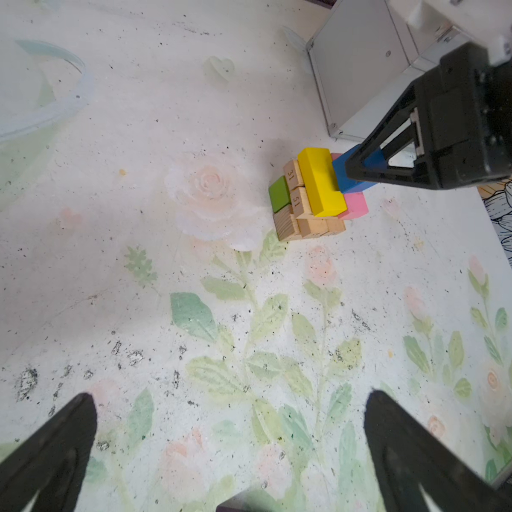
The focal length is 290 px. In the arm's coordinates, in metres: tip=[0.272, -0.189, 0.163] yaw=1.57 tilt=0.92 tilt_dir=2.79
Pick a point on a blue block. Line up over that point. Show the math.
Blue block: at (349, 185)
Where the gripper would land: (150, 387)
Error right in the picture ≈ 0.140 m
Error up in the picture ≈ 0.151 m
Picture right, in the arm's axes = (cos(yaw), sin(yaw)) = (cos(1.57), sin(1.57)) = (0.001, 1.000)
Picture up, in the arm's axes = (-sin(yaw), cos(yaw)) = (-1.000, 0.001)
Move = error right × picture right + error up × picture up = 0.140 × (0.001, 1.000) + 0.151 × (-1.000, 0.001) = (-0.151, 0.140) m
Goal = tip + move = (0.272, -0.189) + (-0.151, 0.140) = (0.121, -0.049) m
Distance to move = √((-0.151)² + 0.140²) = 0.206 m
Lined up before moving (within 0.02 m)? 0.206 ≥ 0.02, so no
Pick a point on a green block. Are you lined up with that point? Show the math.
Green block: at (278, 190)
Where the gripper would land: (150, 387)
Error right in the picture ≈ 0.116 m
Error up in the picture ≈ 0.181 m
Picture right, in the arm's axes = (cos(yaw), sin(yaw)) = (cos(1.57), sin(1.57)) = (0.001, 1.000)
Picture up, in the arm's axes = (-sin(yaw), cos(yaw)) = (-1.000, 0.001)
Move = error right × picture right + error up × picture up = 0.116 × (0.001, 1.000) + 0.181 × (-1.000, 0.001) = (-0.181, 0.116) m
Goal = tip + move = (0.272, -0.189) + (-0.181, 0.116) = (0.091, -0.073) m
Distance to move = √((-0.181)² + 0.116²) = 0.215 m
Lined up (within 0.02 m)? 0.215 ≥ 0.02, so no
